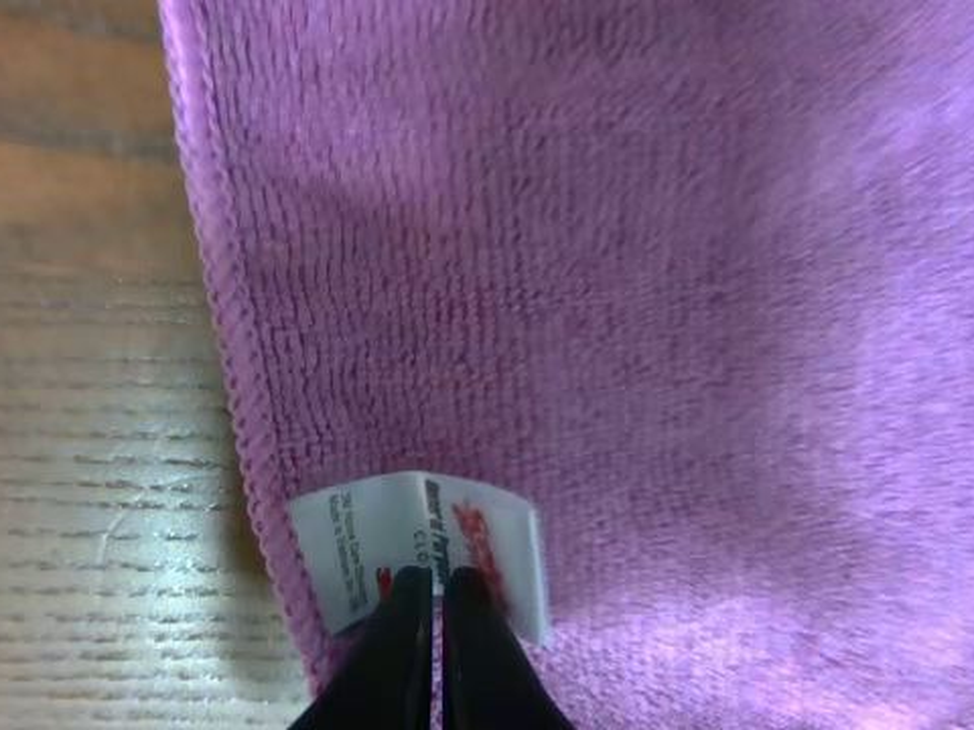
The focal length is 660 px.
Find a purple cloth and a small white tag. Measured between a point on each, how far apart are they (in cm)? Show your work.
Purple cloth: at (640, 246), depth ≈ 9.0 cm
Small white tag: at (382, 524), depth ≈ 9.6 cm
Difference in the image plane ≈ 5.3 cm
Depth difference = 9.6 − 9.0 = 0.6 cm
Total distance = √(difference in the image plane² + depth difference²) = √(5.3² + 0.6²) = 5.3 cm
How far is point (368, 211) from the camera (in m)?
0.086
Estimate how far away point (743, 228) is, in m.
0.090
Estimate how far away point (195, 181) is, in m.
0.085
